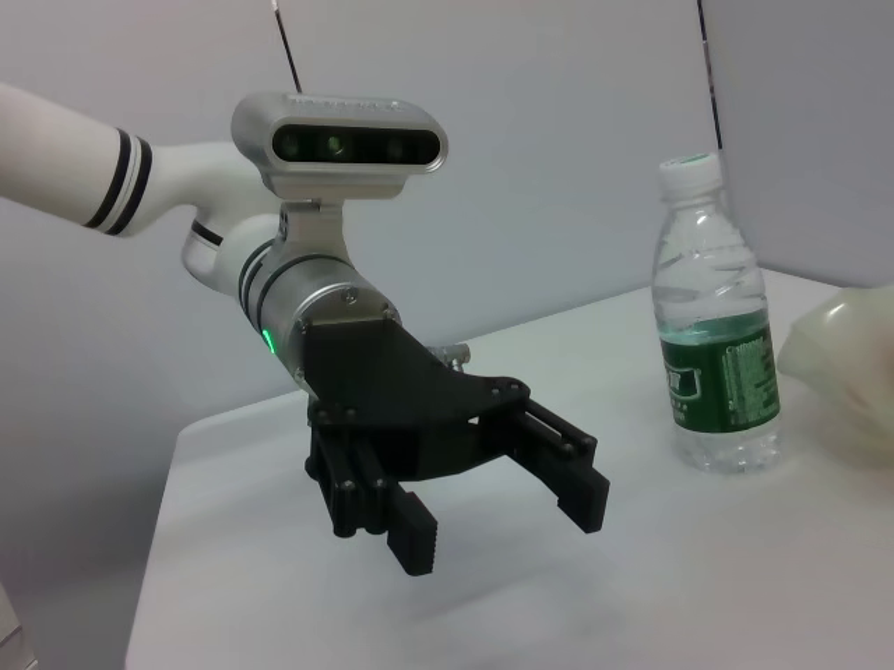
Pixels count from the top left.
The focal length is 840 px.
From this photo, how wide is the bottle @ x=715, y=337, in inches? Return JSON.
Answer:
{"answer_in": 2.3}
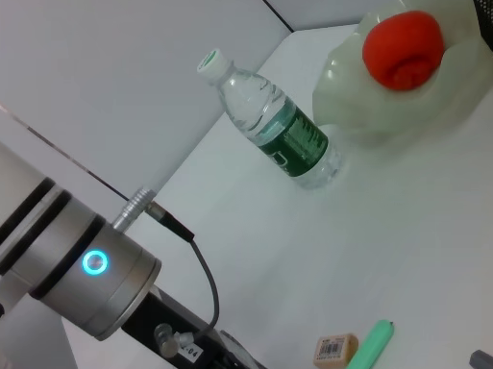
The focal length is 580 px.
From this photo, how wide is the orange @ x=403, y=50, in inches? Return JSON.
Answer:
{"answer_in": 3.4}
